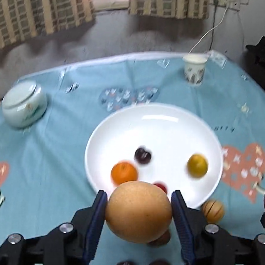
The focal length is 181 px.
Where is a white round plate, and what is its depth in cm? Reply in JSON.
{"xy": [167, 117], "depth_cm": 39.5}
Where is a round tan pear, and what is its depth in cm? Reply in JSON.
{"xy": [139, 214], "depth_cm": 10.0}
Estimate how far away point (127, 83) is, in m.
0.511
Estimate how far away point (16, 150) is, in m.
0.365
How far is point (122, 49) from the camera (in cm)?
101.7
